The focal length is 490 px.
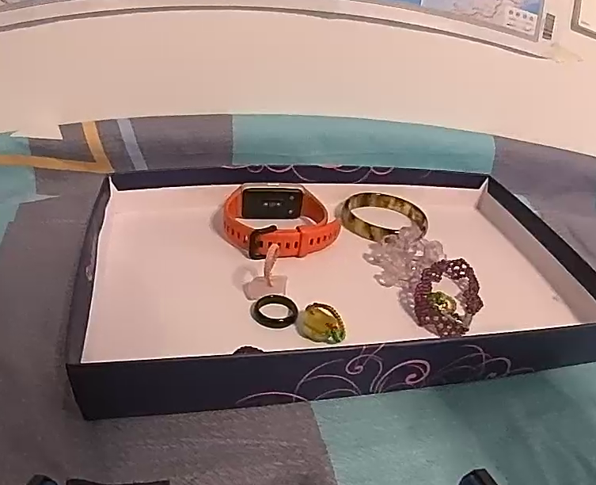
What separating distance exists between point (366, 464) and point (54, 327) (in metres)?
0.16

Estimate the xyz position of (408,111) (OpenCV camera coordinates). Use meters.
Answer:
(0.102, -0.124, 0.436)

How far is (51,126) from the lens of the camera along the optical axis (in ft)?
1.20

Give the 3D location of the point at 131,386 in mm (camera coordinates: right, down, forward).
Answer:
(-62, 53, 169)

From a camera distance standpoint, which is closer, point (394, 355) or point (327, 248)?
point (394, 355)

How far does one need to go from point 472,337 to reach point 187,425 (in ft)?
0.41

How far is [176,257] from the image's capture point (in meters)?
0.28

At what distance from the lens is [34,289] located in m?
0.24

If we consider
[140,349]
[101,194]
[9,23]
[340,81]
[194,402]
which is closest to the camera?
[194,402]

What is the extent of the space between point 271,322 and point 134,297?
2.91 inches

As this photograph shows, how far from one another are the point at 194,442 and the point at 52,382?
0.235ft

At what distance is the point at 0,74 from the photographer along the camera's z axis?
33.5cm

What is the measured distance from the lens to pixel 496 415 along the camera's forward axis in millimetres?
200

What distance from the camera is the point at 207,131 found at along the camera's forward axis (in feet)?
1.27

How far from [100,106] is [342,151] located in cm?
20.7

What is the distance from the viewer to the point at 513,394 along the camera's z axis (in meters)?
0.21

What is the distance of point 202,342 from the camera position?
0.719ft

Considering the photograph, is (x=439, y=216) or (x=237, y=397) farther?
(x=439, y=216)

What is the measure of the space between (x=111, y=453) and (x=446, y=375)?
5.82 inches

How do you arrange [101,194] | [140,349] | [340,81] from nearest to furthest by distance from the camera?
[140,349] → [101,194] → [340,81]

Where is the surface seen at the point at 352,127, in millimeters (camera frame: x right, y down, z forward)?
(48, -102, 419)

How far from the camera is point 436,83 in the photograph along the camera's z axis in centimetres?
42.8

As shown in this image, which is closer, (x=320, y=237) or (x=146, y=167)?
(x=320, y=237)
